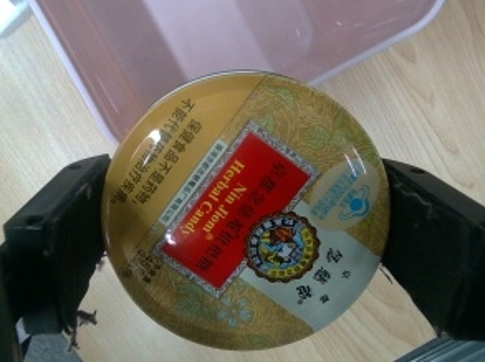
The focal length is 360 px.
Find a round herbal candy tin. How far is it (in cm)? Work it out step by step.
Location: (245, 215)
Edge pixels: (103, 211), (388, 211)
Span in pixels = 388 − 103 = 285 px
Real span ≈ 6.6 cm
Distance = focal length × real span ÷ span in pixels = 360 × 6.6 ÷ 285 = 8.3 cm
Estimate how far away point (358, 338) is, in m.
0.310
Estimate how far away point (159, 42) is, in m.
0.261
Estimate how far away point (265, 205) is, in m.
0.081
